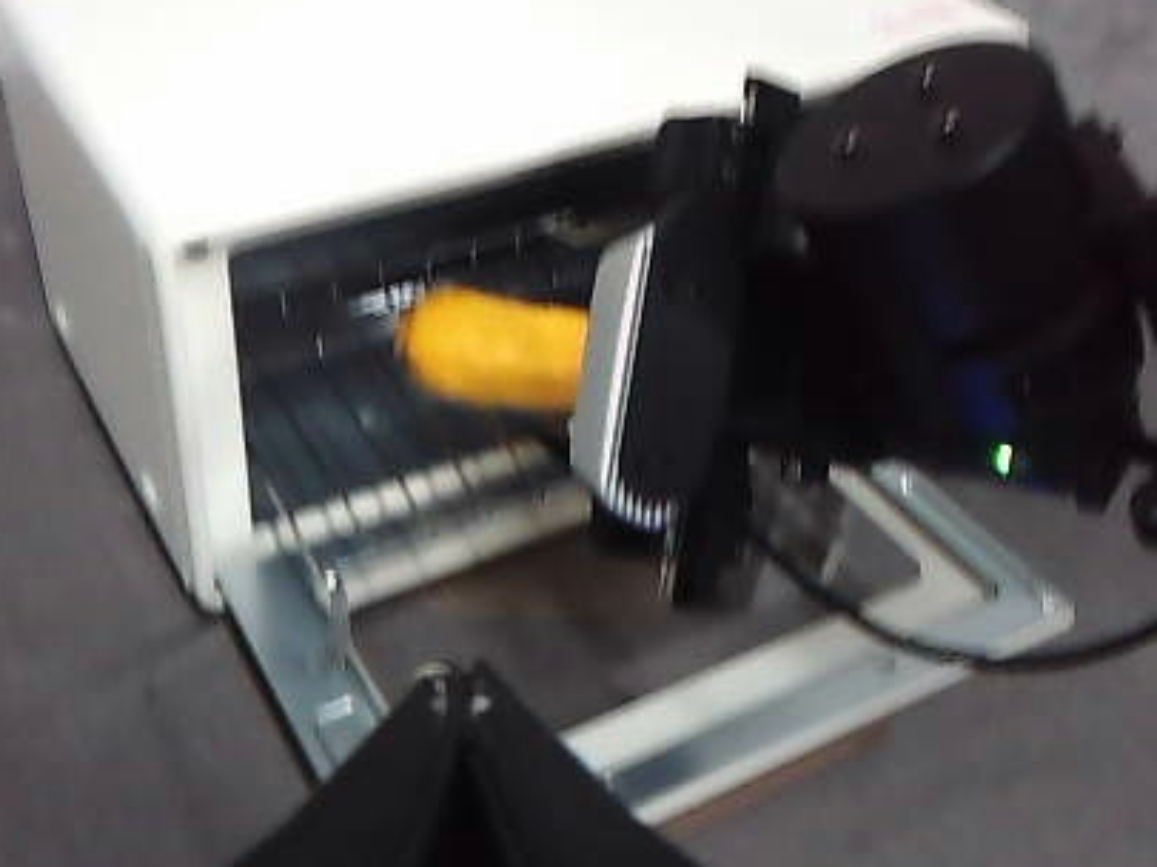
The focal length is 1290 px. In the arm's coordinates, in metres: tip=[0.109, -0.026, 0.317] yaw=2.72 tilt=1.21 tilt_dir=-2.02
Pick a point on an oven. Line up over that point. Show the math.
Oven: at (386, 15)
Spot straight below the gripper: below the image
Error right in the image ≈ -0.022 m
Error up in the image ≈ 0.396 m
Image right, in the arm's axes = (cos(yaw), sin(yaw)) = (cos(2.72), sin(2.72)) = (-0.912, 0.409)
Image up, in the arm's axes = (-sin(yaw), cos(yaw)) = (-0.409, -0.912)
Move = error right · image right + error up · image up = -0.022 · (-0.912, 0.409) + 0.396 · (-0.409, -0.912) = (-0.142, -0.370) m
Goal = tip + move = (0.109, -0.026) + (-0.142, -0.370) = (-0.033, -0.396) m
Distance to move = √((-0.142)² + (-0.370)²) = 0.396 m
Lined up to begin with (within 0.02 m)? 0.396 ≥ 0.02, so no
